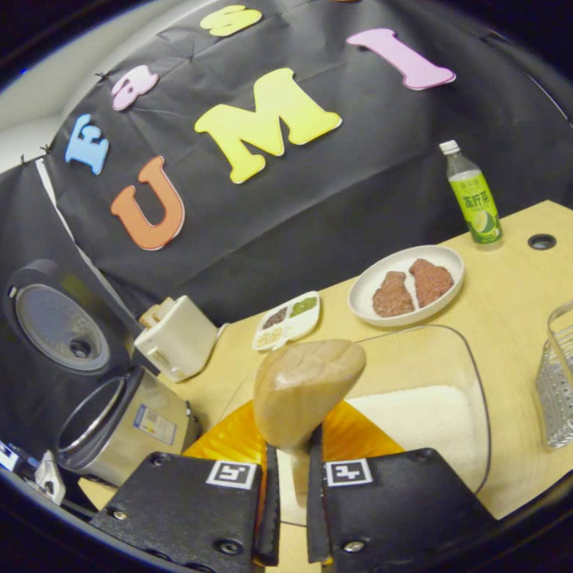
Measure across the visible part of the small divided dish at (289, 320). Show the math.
Physical size ≈ 16.3 cm
Opposite edges: (253, 338), (321, 305)
Apparent size = sqrt((321 - 253)^2 + (338 - 305)^2) = 76 px
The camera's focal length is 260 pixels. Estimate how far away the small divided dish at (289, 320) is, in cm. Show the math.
Depth = focal length * physical size / apparent size = 260 * 16.3 / 76 = 55.8 cm
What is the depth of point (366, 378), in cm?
28.6
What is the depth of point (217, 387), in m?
0.452
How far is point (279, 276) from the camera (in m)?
0.728
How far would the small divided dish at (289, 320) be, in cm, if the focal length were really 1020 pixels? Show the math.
Depth = focal length * physical size / apparent size = 1020 * 16.3 / 76 = 218.8 cm
